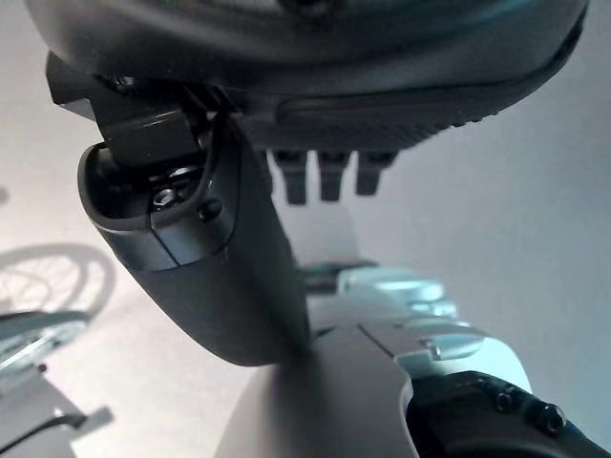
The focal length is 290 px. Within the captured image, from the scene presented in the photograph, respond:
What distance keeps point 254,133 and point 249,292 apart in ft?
0.147

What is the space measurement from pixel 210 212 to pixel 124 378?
2.300 ft

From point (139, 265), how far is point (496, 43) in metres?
0.082

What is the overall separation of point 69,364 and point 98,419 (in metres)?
0.131

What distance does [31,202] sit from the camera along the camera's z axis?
656mm

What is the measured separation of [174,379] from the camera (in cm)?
58.9

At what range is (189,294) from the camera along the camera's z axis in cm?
7.9

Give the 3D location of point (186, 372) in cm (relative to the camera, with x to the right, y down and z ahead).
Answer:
(-24.1, 27.3, 58.9)

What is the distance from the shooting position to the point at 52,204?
65.0 centimetres

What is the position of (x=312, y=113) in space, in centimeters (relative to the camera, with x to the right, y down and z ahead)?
(0.2, -2.7, 6.2)

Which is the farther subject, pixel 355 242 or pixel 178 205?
pixel 355 242

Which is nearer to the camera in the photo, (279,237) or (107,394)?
(279,237)

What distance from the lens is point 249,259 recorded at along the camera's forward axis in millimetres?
77

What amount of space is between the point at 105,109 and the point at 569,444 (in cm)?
23.0

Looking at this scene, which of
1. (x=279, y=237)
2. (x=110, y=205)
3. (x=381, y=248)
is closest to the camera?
(x=110, y=205)

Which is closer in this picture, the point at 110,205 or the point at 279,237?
the point at 110,205

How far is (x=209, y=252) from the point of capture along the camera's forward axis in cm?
6.9

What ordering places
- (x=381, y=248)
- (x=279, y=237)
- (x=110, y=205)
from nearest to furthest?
(x=110, y=205), (x=279, y=237), (x=381, y=248)

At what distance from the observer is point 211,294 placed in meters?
0.081

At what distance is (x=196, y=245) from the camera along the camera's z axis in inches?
2.61

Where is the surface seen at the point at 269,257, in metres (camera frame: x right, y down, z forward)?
(-0.010, 0.005, 0.084)

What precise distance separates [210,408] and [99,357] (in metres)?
0.258

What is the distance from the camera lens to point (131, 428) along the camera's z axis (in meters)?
0.586
